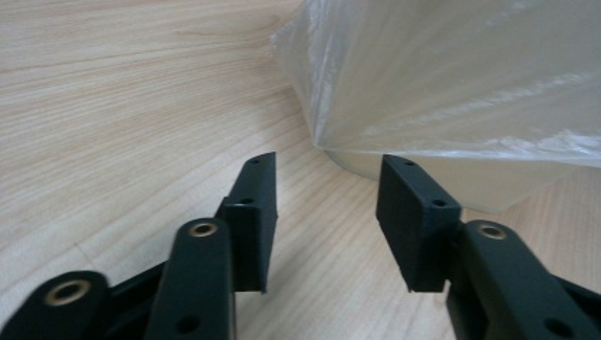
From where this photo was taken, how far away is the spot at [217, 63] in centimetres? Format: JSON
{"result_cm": 20.5}
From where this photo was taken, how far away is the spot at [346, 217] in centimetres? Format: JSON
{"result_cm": 16.0}
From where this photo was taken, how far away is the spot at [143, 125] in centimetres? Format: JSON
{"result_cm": 15.5}
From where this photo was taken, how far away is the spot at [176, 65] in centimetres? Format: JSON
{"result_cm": 19.1}
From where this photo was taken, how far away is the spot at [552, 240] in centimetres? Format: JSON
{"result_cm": 19.9}
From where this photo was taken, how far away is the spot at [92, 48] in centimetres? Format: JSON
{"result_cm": 17.7}
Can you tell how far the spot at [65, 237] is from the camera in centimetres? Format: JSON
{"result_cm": 11.3}
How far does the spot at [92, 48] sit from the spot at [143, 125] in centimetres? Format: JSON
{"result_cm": 6.7}
